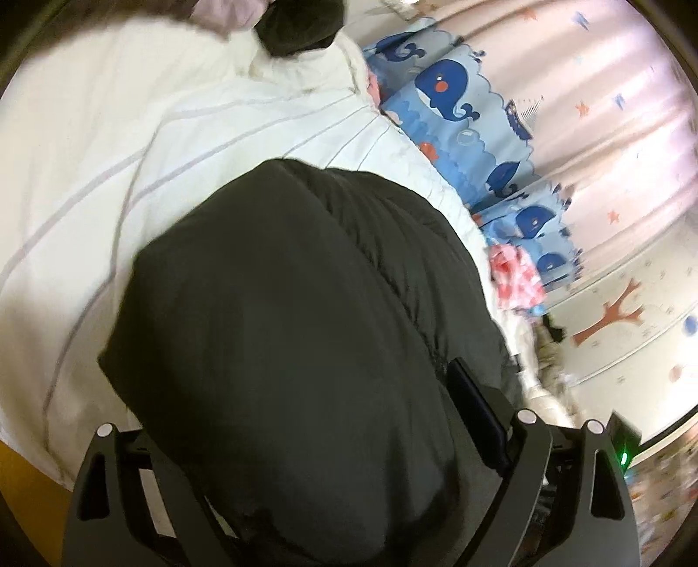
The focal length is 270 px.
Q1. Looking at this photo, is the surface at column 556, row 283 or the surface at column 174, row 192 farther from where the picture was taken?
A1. the surface at column 556, row 283

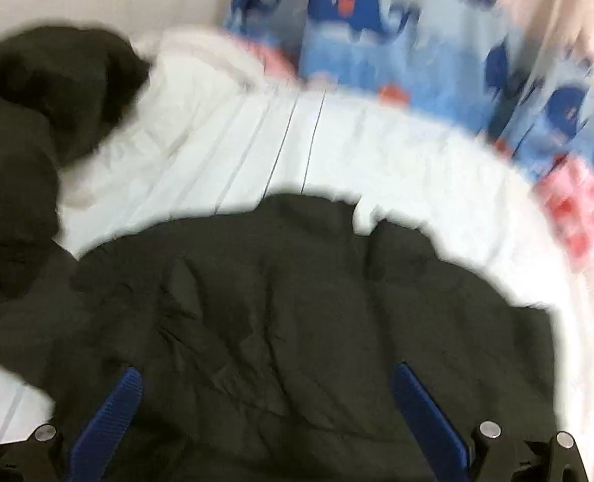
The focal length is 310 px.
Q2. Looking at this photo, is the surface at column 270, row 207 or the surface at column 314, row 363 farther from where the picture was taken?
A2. the surface at column 270, row 207

